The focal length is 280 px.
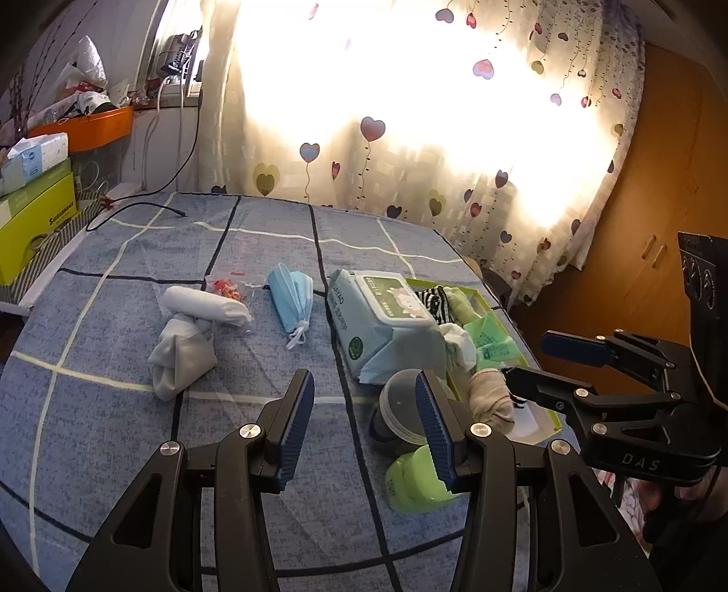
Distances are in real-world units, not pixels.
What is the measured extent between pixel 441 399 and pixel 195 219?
0.50m

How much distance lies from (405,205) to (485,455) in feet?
2.44

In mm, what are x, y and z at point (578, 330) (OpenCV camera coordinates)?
(837, 97, 845)

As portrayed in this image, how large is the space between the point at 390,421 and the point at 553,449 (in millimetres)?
155

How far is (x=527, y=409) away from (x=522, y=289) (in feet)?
2.70

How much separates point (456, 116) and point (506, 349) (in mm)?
628

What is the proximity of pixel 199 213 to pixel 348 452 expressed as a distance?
475 mm

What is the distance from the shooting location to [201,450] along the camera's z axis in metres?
0.07

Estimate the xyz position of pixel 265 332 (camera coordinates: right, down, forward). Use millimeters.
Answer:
(-108, 30, 298)

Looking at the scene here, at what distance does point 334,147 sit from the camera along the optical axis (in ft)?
1.95

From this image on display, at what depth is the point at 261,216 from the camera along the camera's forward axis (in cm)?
49.3

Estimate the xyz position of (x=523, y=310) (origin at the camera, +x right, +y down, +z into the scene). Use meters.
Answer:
(0.700, 0.019, 1.075)

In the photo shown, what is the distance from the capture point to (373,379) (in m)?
0.26

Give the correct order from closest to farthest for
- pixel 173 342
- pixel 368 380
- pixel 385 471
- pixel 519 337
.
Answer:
pixel 173 342
pixel 385 471
pixel 368 380
pixel 519 337

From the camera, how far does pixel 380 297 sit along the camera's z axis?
0.29m

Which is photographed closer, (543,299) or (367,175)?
(367,175)

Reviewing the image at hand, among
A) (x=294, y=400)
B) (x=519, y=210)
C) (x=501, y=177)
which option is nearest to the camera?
(x=294, y=400)

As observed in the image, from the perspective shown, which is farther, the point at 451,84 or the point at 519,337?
the point at 451,84

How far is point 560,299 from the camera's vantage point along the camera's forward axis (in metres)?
0.92

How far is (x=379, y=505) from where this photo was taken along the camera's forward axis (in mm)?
191

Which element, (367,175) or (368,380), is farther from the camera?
(367,175)

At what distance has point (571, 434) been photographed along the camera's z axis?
29.6cm

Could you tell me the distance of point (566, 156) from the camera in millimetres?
659
